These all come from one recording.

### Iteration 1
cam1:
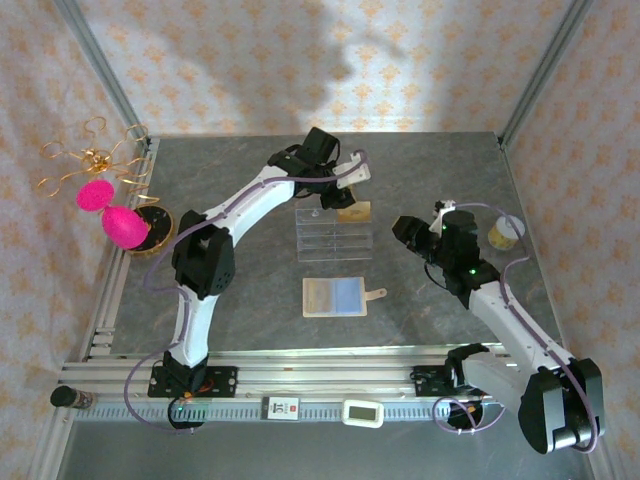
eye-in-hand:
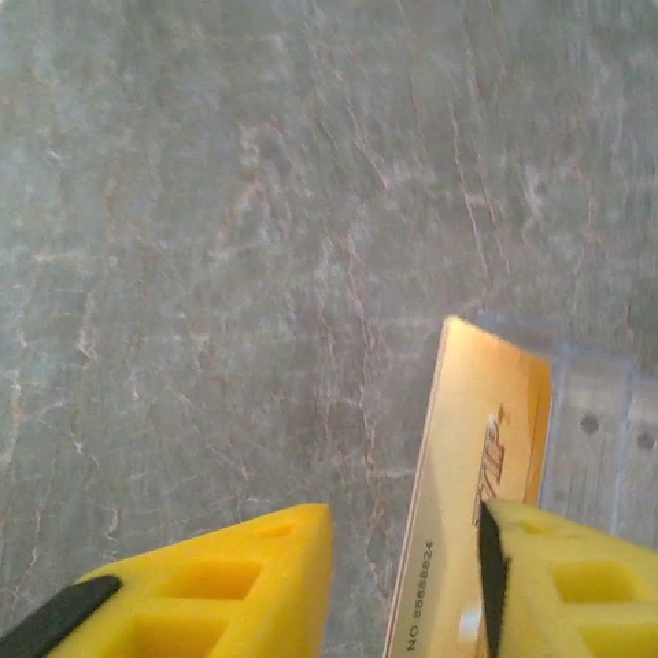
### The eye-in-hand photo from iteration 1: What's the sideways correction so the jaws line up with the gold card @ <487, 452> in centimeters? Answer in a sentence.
Compared with the fingertips, the gold card @ <487, 452> sits off to the side by 2.5 centimeters to the right.


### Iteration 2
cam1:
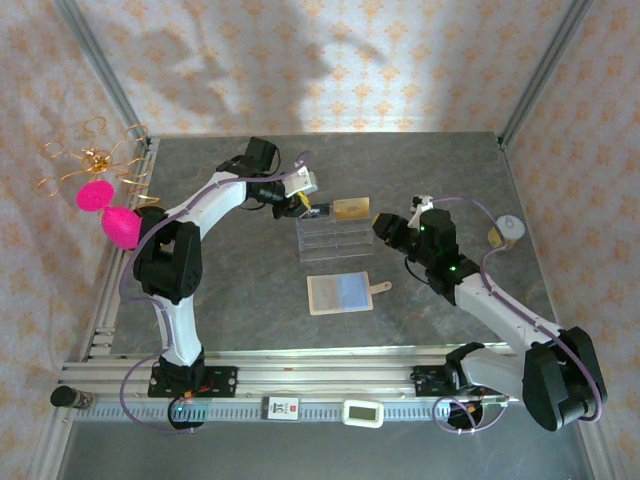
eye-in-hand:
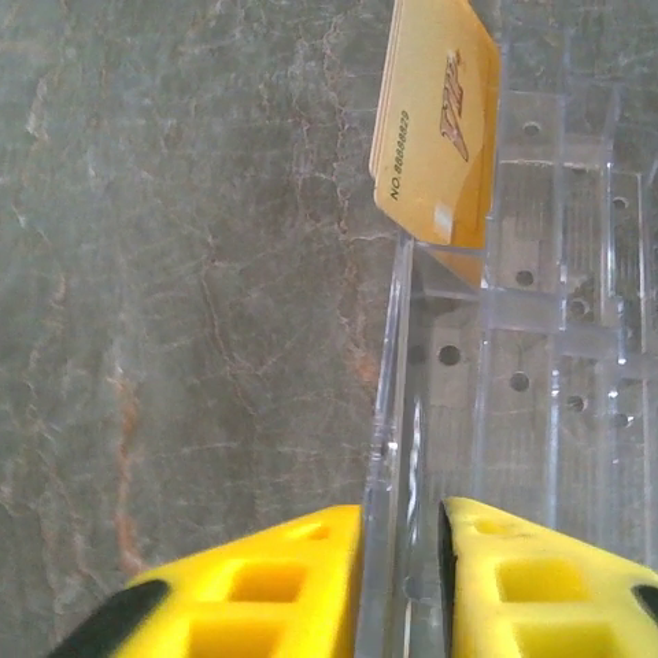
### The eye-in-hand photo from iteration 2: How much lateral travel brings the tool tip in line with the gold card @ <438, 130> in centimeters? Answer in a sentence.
Measured left/right from the fingertips, the gold card @ <438, 130> sits 1.0 centimeters to the right.

